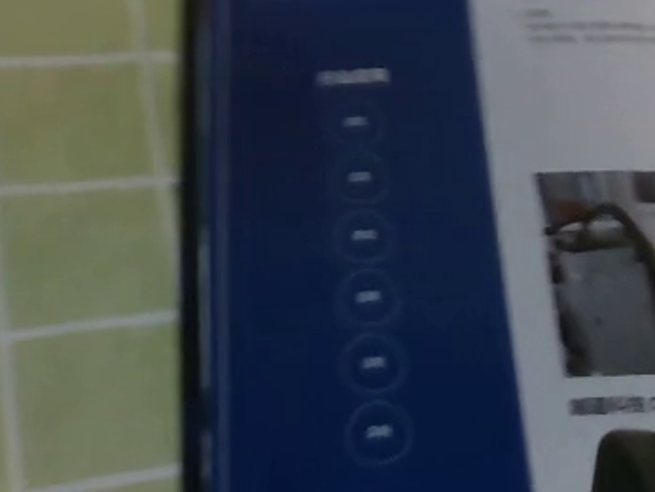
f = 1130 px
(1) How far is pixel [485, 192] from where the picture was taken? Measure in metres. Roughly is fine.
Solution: The depth is 0.33 m.
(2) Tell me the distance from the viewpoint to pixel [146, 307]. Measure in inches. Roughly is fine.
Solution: Estimated at 12 in.
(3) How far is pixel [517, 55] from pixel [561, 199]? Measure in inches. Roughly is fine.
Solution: Close to 2 in.
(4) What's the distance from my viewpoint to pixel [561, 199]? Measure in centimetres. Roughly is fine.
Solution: It's roughly 33 cm from the lens.
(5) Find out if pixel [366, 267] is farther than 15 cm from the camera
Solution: Yes.
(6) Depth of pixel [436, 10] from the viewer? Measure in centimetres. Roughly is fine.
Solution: 35 cm from the camera.
